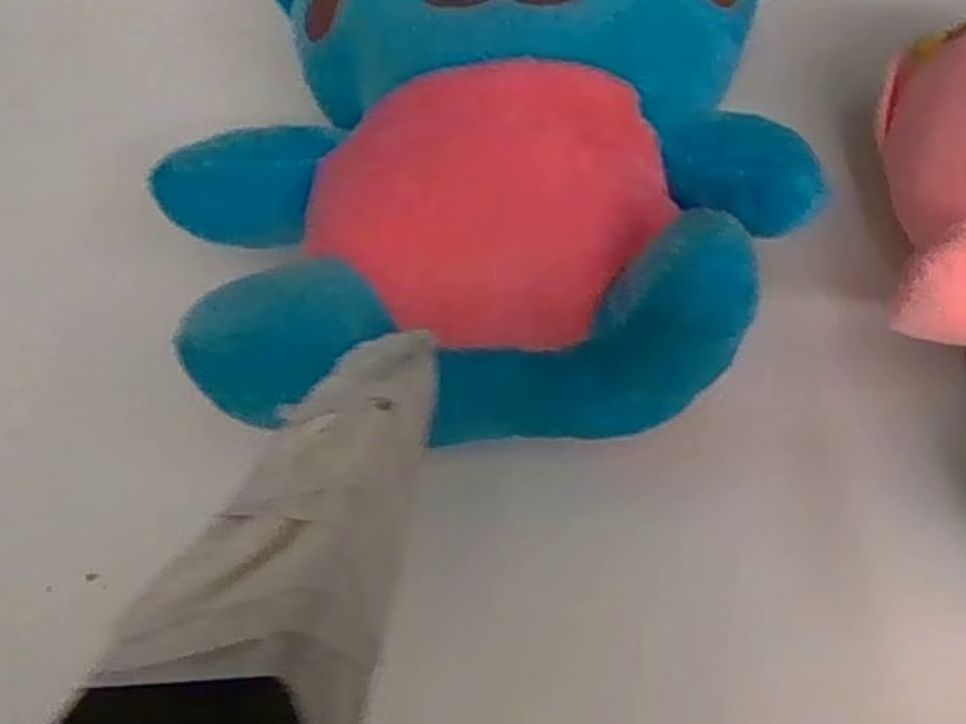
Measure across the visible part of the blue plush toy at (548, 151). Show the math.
Physical size ≈ 15.0 cm
Opposite edges: (179, 151), (810, 151)
Size in the image = 810 - 179 = 631 px
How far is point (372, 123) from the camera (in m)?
0.22
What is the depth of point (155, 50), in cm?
30.0
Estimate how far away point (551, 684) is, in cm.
22.1
